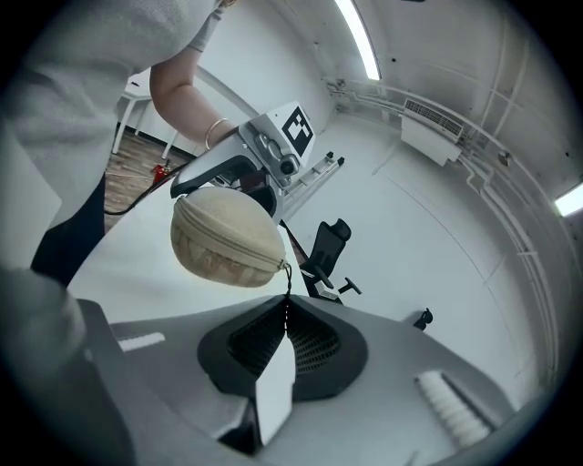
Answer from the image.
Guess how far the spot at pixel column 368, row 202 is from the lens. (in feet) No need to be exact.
It's 7 ft away.
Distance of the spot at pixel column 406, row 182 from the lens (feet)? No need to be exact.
I'd say 6 ft.
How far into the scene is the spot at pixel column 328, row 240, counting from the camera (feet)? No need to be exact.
Around 5 ft.
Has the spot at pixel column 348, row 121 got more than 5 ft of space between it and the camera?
yes
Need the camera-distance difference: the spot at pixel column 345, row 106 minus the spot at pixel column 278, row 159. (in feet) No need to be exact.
7 ft more distance.
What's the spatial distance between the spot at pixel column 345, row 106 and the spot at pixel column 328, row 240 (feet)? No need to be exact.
Around 10 ft.
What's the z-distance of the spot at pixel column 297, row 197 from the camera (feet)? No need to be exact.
Approximately 8 ft.
